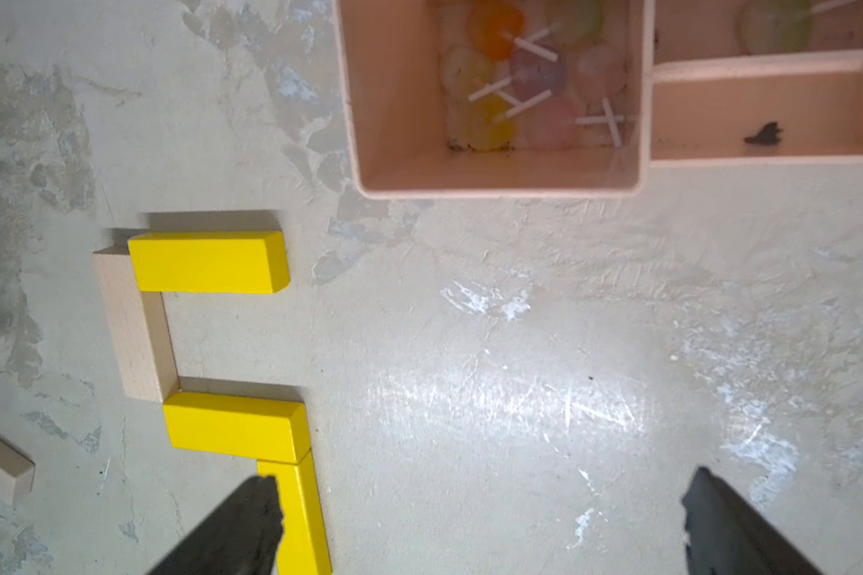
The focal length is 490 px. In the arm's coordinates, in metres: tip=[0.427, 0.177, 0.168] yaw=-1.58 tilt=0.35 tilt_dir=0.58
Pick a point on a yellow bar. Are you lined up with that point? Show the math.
Yellow bar: at (181, 262)
Going straight down, the gripper lands at: (546, 291)
Error right in the picture ≈ -0.203 m
Error up in the picture ≈ 0.005 m
Picture right, in the arm's axes = (cos(yaw), sin(yaw)) = (cos(-1.58), sin(-1.58)) = (-0.009, -1.000)
Picture up, in the arm's axes = (-sin(yaw), cos(yaw)) = (1.000, -0.009)
Move = error right · picture right + error up · picture up = -0.203 · (-0.009, -1.000) + 0.005 · (1.000, -0.009) = (0.007, 0.203) m
New position = tip + move = (0.427, 0.177) + (0.007, 0.203) = (0.434, 0.380) m
Length of the move = √(0.007² + 0.203²) = 0.203 m
Lined up (within 0.02 m)? 0.203 ≥ 0.02, so no
